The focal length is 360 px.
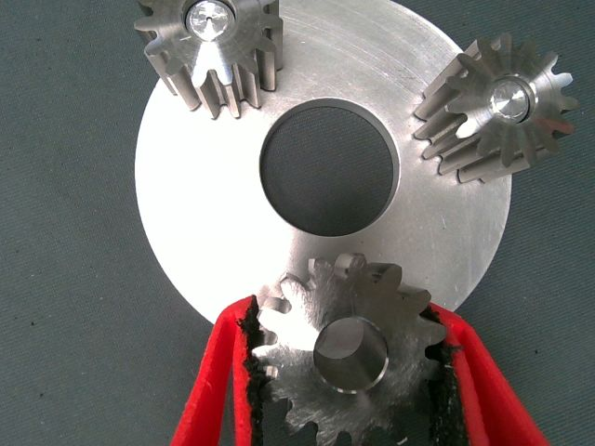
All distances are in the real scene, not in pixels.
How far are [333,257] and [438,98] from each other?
0.205 ft

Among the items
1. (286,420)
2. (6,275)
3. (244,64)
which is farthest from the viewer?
(6,275)

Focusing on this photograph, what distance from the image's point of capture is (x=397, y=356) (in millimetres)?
73

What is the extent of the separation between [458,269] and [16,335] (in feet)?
0.51

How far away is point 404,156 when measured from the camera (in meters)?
0.13

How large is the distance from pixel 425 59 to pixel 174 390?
0.15 meters

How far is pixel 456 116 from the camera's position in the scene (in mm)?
108

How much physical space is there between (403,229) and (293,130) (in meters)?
0.05

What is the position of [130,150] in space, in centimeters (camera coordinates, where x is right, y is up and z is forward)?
(-6.2, 2.7, 12.9)

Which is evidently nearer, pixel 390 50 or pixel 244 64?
pixel 244 64

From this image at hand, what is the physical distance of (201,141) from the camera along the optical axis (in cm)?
12.5

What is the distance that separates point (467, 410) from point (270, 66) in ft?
0.34

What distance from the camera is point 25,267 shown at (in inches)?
4.90

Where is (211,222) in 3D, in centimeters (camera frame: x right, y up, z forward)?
(-3.2, 0.1, 12.4)

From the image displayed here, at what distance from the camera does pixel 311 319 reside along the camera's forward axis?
0.244ft

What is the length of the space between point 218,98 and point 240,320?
7.6cm

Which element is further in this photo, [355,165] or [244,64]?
[355,165]

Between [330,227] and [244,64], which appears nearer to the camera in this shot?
[244,64]

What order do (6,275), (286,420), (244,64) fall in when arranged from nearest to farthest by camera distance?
(286,420) → (244,64) → (6,275)

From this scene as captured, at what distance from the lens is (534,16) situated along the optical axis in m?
0.15

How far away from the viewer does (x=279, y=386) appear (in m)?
0.07

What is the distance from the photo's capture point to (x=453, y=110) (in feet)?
0.35

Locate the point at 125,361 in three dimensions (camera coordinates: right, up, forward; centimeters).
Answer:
(-6.2, -4.7, 12.4)
